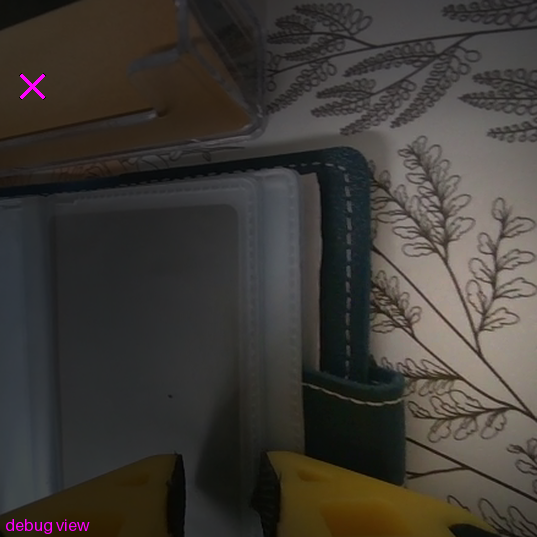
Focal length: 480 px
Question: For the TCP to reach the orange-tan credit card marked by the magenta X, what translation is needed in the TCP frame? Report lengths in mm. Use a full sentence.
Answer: The fingertips will meet the orange-tan credit card marked by the magenta X after a gripper-frame move of 39 millimetres left, 69 millimetres up and 38 millimetres forward.

